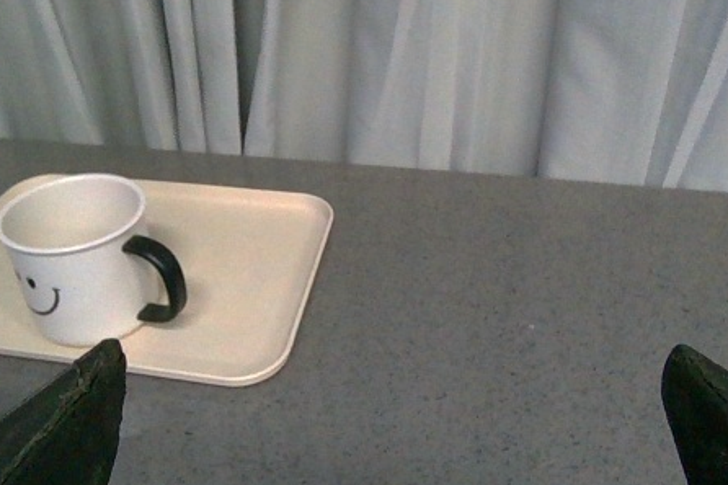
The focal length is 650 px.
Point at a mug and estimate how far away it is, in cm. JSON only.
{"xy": [77, 257], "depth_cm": 39.7}
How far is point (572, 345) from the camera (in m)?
0.446
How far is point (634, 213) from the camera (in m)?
0.592
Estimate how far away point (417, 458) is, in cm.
37.1
